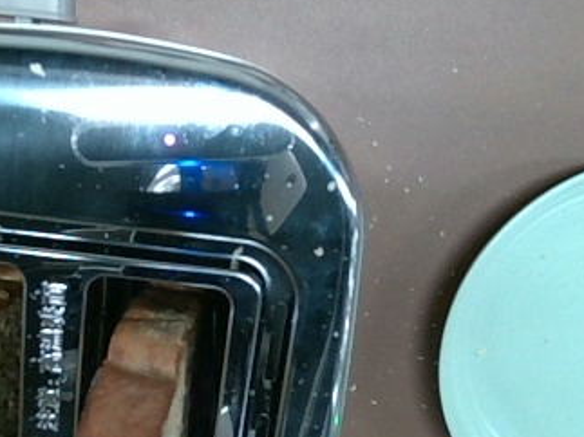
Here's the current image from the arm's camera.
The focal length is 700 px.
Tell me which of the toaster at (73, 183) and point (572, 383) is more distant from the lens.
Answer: Point (572, 383) is more distant.
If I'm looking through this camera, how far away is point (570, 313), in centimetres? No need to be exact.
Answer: 37 cm.
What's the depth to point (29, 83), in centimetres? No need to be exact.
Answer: About 16 cm from the camera.
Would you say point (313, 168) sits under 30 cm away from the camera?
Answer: Yes
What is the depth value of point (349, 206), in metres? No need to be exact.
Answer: Roughly 0.17 m from the viewpoint.
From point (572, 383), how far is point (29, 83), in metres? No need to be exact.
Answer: 0.33 m or so.
